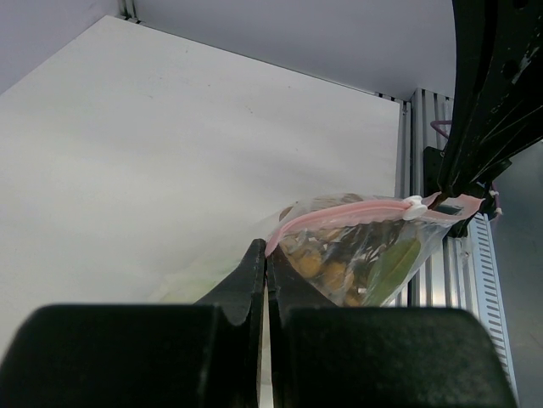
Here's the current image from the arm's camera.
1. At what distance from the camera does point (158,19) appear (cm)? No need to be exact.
82 centimeters
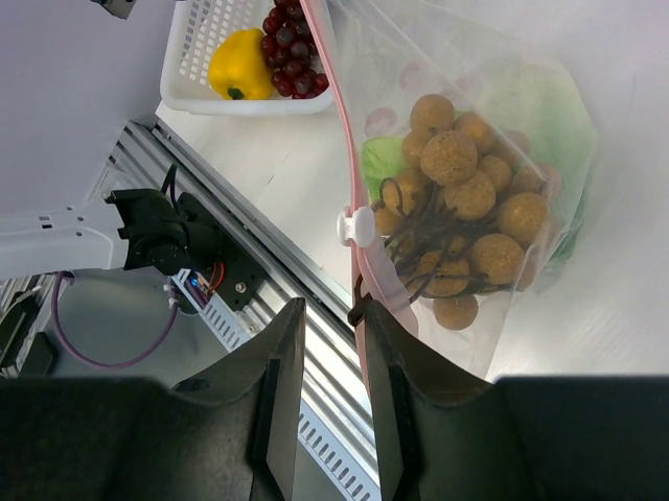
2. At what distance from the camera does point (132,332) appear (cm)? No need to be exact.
64 centimeters
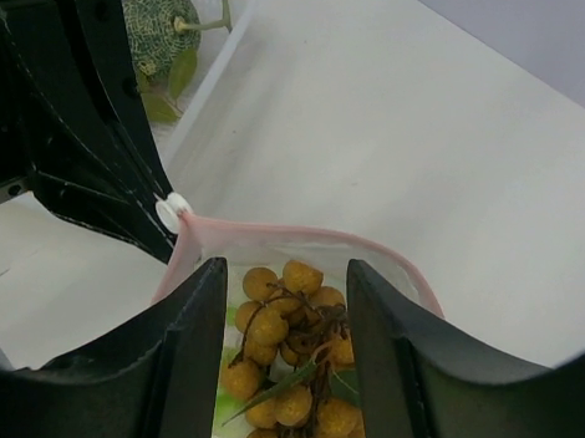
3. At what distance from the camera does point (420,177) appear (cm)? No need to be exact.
58 centimeters
